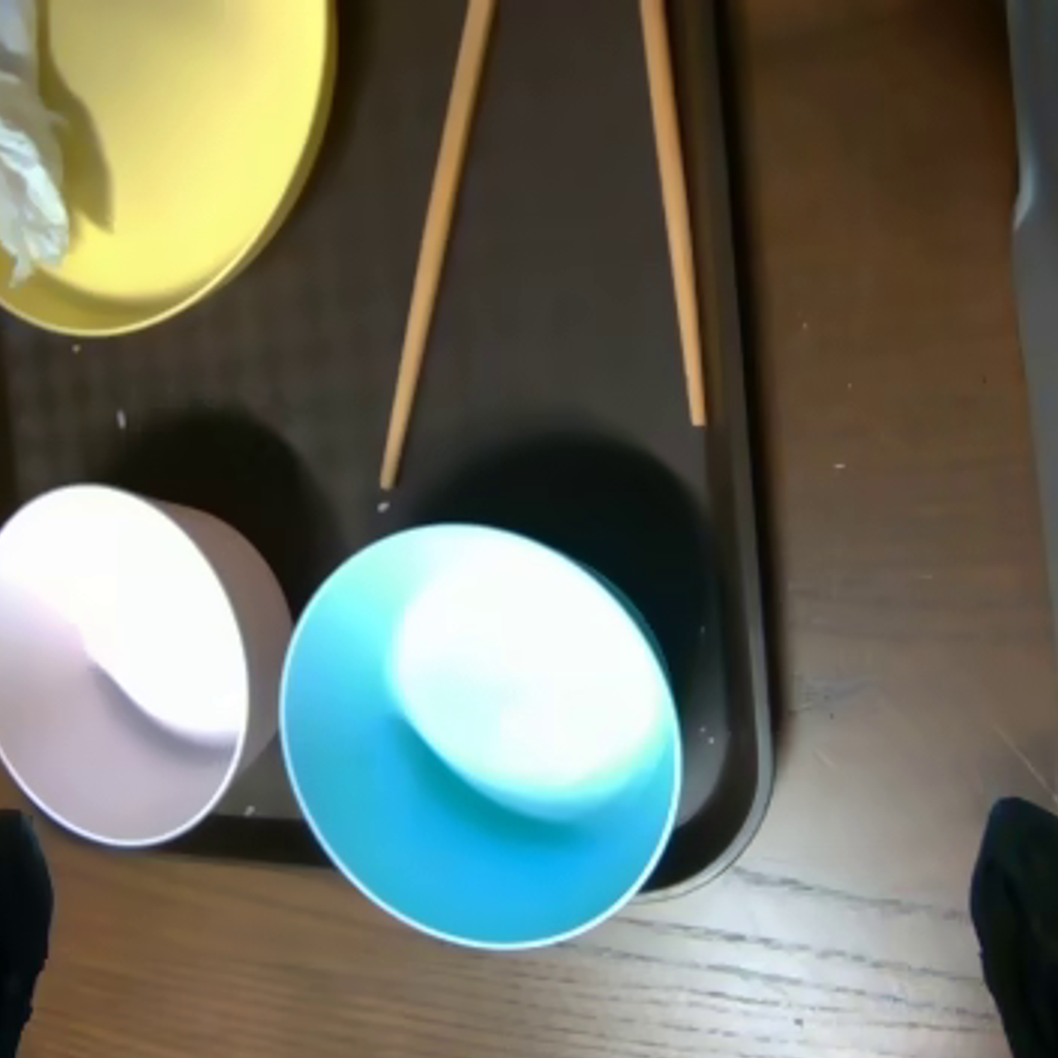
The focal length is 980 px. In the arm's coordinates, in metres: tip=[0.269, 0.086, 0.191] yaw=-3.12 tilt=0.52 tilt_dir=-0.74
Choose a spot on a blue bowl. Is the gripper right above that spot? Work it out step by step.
Blue bowl: pixel (496, 852)
Where the gripper would land: (757, 613)
Gap right in the picture ≈ -0.076 m
Gap up in the picture ≈ -0.079 m
Picture right, in the arm's axes = (cos(yaw), sin(yaw)) = (cos(-3.12), sin(-3.12)) = (-1.000, -0.022)
Picture up, in the arm's axes = (-sin(yaw), cos(yaw)) = (0.022, -1.000)
Move = gap right × picture right + gap up × picture up = -0.076 × (-1.000, -0.022) + (-0.079) × (0.022, -1.000) = (0.074, 0.081) m
New position = tip + move = (0.269, 0.086) + (0.074, 0.081) = (0.343, 0.167) m
Distance to move = √(0.074² + 0.081²) = 0.110 m
Lined up (within 0.02 m)? 0.110 ≥ 0.02, so no
